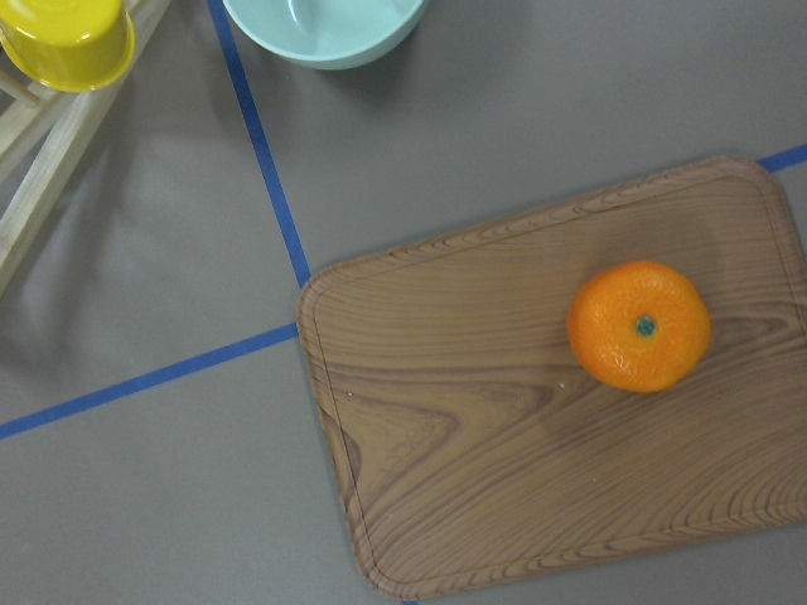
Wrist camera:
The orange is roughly 6.8 cm across.
